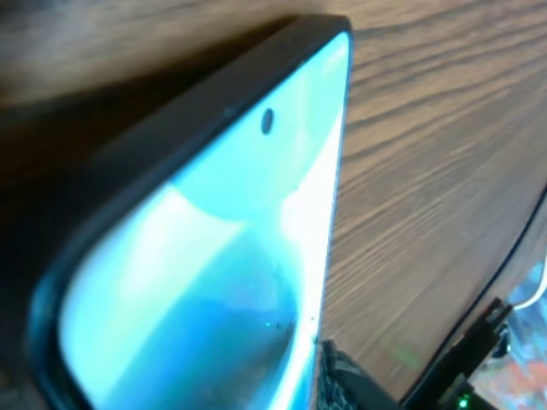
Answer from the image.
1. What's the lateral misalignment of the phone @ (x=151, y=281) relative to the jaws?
Roughly 1.2 centimeters to the left.
